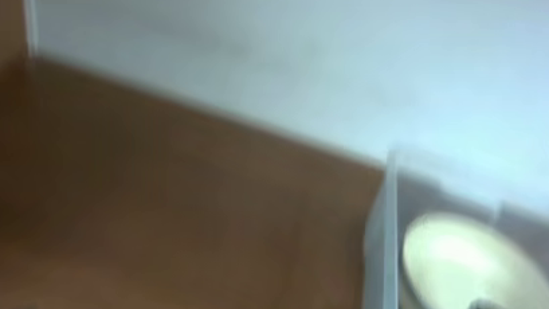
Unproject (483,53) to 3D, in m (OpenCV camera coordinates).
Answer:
(0.322, -0.155, 0.688)

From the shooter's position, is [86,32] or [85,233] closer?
[85,233]

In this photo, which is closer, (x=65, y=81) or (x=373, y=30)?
(x=373, y=30)

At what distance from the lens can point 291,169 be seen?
0.739 metres

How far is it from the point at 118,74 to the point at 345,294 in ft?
1.919

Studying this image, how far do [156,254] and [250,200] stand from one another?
17.2 cm

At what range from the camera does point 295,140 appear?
81.4cm

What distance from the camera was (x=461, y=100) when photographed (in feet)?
2.415

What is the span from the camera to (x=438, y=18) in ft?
2.214

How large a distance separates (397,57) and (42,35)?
2.155 ft

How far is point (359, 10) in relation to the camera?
69.1 centimetres

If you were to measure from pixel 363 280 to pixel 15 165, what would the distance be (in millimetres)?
501

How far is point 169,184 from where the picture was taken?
2.087ft

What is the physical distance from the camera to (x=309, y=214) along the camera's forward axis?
664 millimetres

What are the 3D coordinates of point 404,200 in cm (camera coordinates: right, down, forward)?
(19.6, 7.1, 66.2)

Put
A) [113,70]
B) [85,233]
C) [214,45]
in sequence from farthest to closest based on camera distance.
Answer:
[113,70] → [214,45] → [85,233]

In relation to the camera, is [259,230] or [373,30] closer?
[259,230]

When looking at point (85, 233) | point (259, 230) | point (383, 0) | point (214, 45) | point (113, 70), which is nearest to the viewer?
point (85, 233)

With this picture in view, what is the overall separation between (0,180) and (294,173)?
432 millimetres

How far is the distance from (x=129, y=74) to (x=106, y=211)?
1.179 ft

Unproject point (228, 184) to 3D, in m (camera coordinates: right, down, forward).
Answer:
(-0.071, 0.047, 0.670)

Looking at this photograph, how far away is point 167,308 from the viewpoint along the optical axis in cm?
47.7

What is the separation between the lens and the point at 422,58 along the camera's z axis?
2.335ft
